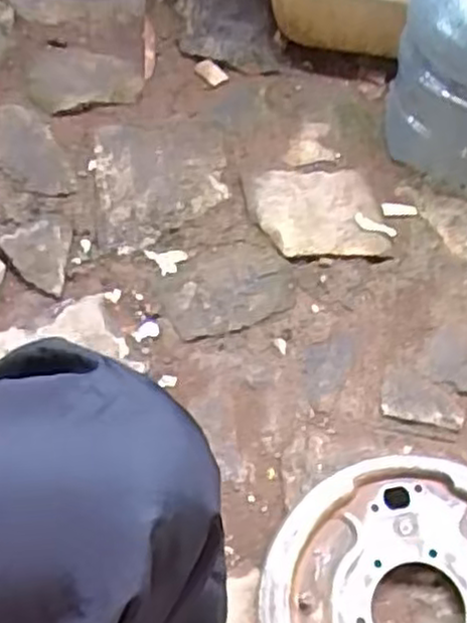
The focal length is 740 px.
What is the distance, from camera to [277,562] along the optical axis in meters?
0.69

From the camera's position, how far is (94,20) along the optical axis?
1115 millimetres

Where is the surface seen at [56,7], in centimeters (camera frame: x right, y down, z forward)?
(-24.6, -42.5, 107.3)

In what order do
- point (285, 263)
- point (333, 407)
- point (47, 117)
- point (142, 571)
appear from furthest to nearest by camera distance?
point (47, 117) → point (285, 263) → point (333, 407) → point (142, 571)

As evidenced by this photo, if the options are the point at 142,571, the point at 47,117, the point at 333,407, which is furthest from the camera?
the point at 47,117

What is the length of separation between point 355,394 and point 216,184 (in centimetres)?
33.2

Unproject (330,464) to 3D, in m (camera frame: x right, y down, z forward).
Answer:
(0.104, 0.164, 0.774)

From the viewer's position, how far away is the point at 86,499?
0.28 m

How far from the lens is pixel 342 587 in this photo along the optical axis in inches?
27.41

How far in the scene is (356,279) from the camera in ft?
3.00

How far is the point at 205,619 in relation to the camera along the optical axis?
0.43 meters

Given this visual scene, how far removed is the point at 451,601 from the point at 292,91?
72.0cm

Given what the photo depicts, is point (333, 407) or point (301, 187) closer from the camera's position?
point (333, 407)

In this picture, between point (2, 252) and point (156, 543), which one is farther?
point (2, 252)

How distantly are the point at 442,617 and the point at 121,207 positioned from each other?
0.58 metres

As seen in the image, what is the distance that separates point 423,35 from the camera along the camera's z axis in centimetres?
89.4

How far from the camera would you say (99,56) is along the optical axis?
105.3cm

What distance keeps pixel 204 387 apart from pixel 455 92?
1.557 ft

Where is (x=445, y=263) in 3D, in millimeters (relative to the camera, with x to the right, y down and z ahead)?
(271, -60, 924)

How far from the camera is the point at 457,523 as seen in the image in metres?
0.72

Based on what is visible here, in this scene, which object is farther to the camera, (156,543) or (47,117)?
(47,117)

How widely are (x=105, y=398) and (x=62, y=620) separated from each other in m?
0.09

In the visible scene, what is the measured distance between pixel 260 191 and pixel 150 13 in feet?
1.16
